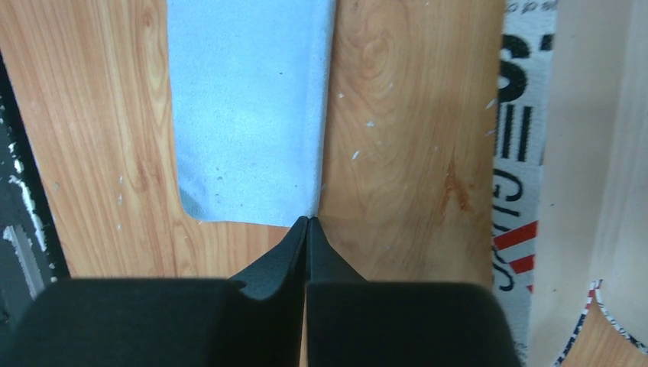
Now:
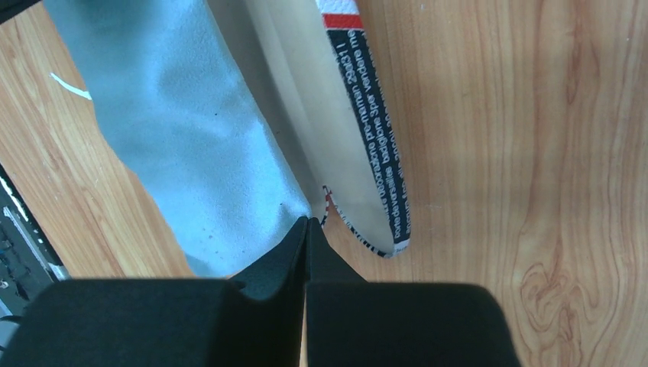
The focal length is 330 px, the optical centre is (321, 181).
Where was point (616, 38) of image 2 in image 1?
out of view
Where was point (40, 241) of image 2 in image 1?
[54, 281]
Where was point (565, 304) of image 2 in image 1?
out of view
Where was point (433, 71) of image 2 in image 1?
out of view
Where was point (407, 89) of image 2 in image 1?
out of view
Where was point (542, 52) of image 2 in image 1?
out of view
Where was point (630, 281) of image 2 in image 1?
out of view
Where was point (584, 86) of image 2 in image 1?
out of view
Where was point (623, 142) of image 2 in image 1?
out of view
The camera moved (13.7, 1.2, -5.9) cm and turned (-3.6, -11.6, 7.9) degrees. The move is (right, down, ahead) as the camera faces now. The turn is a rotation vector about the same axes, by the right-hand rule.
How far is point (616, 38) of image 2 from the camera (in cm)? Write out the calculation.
Same point in image 1: out of view, so can't triangulate
Estimated depth ~ 11.6 cm
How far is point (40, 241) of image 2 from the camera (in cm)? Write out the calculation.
Same point in image 1: (54, 281)
Lens distortion: small
With the camera's turn undone = (54, 281) rotated by (3.6, 11.6, -7.9) degrees = (165, 275)
Parallax in x = 165 - 40 = 125 px
Pixels from centre = 165 - 321 = -156 px
Depth = (focal length * move right - pixels from centre * move ahead) / parallax = (330 * 13.7 - (-156) * (-5.9)) / 125 = (4521 - 920.4) / 125 = 3600.6 / 125 = 28.8 cm
